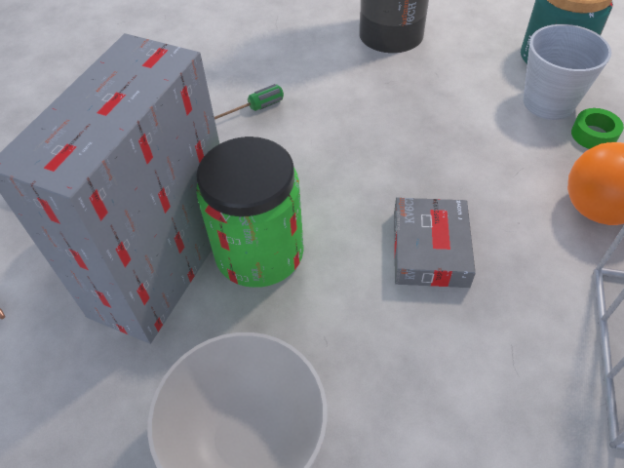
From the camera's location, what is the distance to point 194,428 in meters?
0.456

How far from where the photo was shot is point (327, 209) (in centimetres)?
60.2

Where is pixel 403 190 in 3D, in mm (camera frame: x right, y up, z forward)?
(97, 46, 615)

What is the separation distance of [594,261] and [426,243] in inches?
6.51

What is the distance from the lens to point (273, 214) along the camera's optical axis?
1.535 feet

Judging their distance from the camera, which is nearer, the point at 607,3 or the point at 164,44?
the point at 164,44

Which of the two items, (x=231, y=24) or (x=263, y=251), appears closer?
(x=263, y=251)

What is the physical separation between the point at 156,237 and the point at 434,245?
251 millimetres

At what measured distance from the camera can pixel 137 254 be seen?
448 mm

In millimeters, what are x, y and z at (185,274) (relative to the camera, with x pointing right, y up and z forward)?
(-117, -38, 536)

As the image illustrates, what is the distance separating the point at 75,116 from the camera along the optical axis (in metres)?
0.401

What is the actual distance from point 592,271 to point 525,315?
0.087 m

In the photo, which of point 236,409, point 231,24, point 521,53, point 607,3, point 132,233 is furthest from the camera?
point 231,24

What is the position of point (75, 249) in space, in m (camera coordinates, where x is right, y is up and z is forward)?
(-0.170, -0.011, 0.414)

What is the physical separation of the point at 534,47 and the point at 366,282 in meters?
0.347

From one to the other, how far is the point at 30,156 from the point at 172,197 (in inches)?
4.63

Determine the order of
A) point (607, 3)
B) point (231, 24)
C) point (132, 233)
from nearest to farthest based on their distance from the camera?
1. point (132, 233)
2. point (607, 3)
3. point (231, 24)

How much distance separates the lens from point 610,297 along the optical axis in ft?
1.735

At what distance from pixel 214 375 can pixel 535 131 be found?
17.87 inches

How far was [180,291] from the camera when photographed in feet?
1.761

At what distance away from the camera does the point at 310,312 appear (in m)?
0.529

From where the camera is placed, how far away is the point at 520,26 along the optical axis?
78.8 cm

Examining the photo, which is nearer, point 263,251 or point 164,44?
point 164,44
